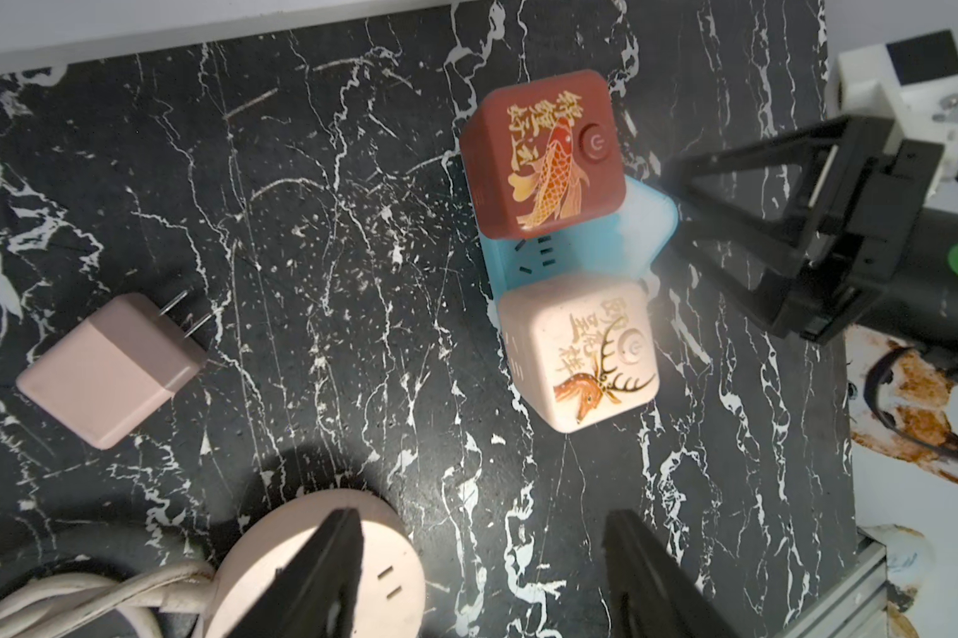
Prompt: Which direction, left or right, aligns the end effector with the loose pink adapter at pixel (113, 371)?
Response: Left.

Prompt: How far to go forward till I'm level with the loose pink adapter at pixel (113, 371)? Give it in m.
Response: Around 0.070 meters.

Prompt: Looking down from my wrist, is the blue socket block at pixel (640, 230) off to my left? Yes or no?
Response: No.

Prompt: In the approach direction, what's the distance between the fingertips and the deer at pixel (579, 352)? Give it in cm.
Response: Around 8.4 centimeters.

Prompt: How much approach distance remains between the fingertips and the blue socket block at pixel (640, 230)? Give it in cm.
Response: Around 16.4 centimeters.

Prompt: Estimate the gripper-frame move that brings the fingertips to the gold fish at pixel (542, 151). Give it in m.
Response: Right by 0.022 meters; up by 0.060 meters; forward by 0.108 meters.

